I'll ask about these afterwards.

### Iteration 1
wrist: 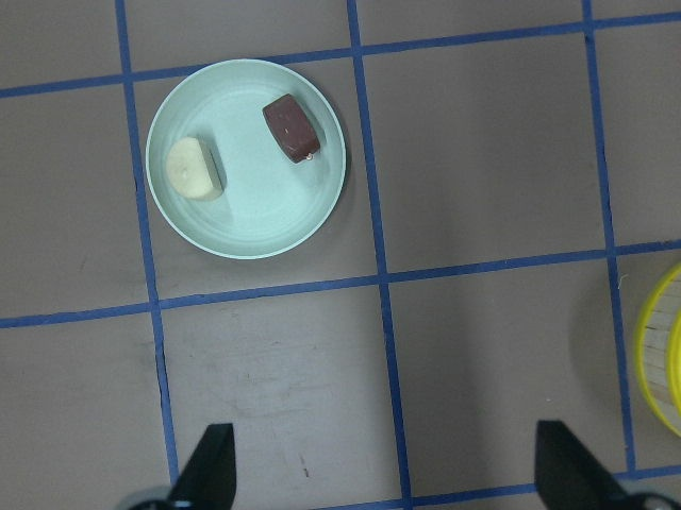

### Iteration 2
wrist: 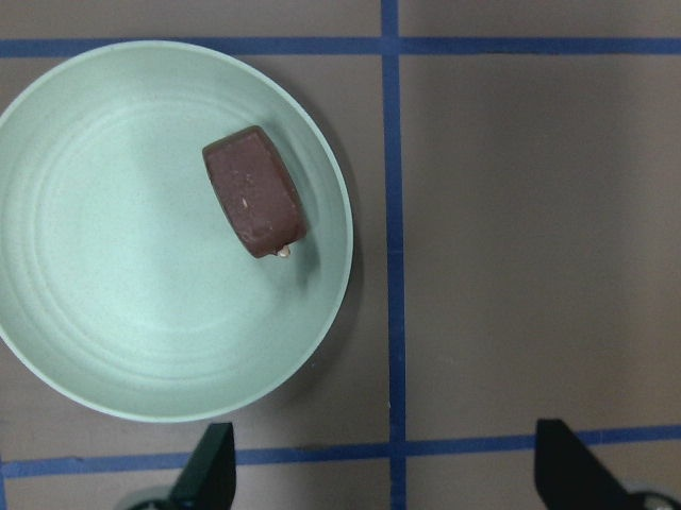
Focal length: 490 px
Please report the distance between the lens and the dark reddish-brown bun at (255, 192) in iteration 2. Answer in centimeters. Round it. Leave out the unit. 24
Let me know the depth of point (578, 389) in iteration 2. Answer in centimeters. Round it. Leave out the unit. 31
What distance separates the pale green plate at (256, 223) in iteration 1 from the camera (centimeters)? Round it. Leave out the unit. 51
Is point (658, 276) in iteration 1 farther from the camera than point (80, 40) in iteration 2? yep
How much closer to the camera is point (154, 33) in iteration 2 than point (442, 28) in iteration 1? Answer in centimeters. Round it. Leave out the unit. 24
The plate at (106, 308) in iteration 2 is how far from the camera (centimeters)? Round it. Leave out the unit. 28
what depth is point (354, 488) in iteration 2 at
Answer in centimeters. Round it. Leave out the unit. 30
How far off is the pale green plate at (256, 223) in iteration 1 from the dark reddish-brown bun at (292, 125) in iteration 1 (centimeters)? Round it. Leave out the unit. 11
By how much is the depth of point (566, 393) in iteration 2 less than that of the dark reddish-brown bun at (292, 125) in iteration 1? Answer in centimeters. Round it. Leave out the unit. 16
